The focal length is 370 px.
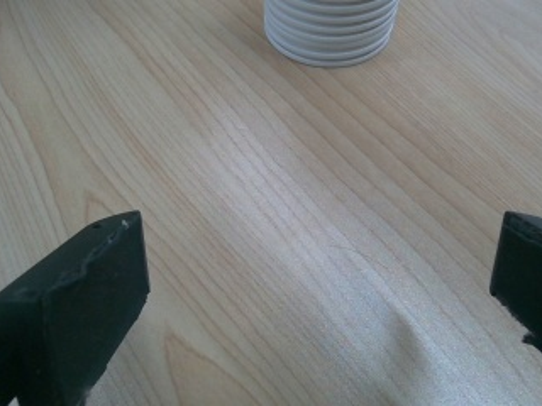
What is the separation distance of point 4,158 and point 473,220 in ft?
0.692

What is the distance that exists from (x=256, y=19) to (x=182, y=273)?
0.518 ft

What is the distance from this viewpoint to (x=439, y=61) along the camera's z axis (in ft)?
0.641

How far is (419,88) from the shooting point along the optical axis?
18.6 cm

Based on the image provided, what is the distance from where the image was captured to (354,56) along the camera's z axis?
0.192m

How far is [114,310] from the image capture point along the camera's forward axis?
77 mm

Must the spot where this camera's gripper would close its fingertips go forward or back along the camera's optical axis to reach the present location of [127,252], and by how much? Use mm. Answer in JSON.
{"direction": "back", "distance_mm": 29}

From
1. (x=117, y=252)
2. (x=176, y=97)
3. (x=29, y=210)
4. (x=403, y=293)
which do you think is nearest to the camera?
(x=117, y=252)

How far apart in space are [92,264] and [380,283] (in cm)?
10.3

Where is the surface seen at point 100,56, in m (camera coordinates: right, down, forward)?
(-0.094, -0.081, 0.206)

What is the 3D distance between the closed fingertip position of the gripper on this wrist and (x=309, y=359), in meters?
0.048

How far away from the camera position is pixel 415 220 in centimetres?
15.0

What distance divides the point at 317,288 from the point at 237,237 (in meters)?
0.038

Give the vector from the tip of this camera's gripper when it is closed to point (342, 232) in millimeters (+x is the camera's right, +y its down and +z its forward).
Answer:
(16, 4, 37)

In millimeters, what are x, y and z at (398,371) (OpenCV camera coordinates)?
(43, 57, 122)

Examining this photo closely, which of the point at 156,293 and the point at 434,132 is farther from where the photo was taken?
the point at 434,132

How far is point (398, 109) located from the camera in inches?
7.08

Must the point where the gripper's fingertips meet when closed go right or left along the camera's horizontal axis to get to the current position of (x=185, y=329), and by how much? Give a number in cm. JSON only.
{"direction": "left", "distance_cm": 4.4}

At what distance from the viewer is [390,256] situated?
0.143 m

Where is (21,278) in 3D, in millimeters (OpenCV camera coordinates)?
(-42, 13, 63)

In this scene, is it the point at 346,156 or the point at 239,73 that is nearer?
the point at 346,156

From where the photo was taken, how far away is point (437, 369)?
4.80 inches

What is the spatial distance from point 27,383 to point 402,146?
0.158 metres

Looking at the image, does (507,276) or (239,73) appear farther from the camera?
(239,73)

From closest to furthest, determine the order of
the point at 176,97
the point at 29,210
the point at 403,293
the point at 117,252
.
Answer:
the point at 117,252
the point at 403,293
the point at 29,210
the point at 176,97

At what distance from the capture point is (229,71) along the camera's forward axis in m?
0.197

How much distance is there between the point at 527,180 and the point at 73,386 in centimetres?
17.9
